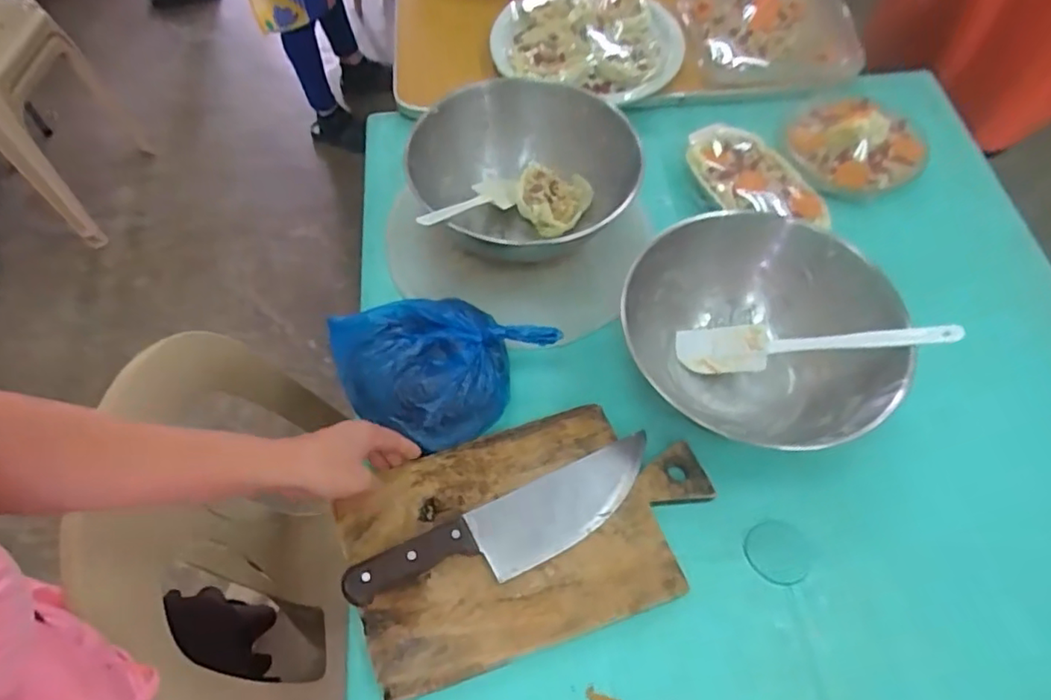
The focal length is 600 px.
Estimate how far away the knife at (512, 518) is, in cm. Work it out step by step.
Opposite edges: (346, 599), (642, 459)
True span parallel to the image plane ≈ 28.2 cm
Span in the image = √((642 − 346)² + (599 − 459)²) = 327 px
Distance from the camera = focal length × true span ÷ span in the image = 600 × 28.2 ÷ 327 = 51.7 cm
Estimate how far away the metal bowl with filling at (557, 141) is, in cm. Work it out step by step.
Opposite edges: (404, 166), (644, 166)
True span parallel to the image plane ≈ 25.8 cm
Span in the image = 644 − 404 = 240 px
Distance from the camera = focal length × true span ÷ span in the image = 600 × 25.8 ÷ 240 = 64.5 cm
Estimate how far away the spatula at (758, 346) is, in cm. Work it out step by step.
Opposite edges: (674, 353), (965, 333)
True span parallel to the image plane ≈ 27.2 cm
Span in the image = √((965 − 674)² + (353 − 333)²) = 292 px
Distance from the camera = focal length × true span ÷ span in the image = 600 × 27.2 ÷ 292 = 55.9 cm
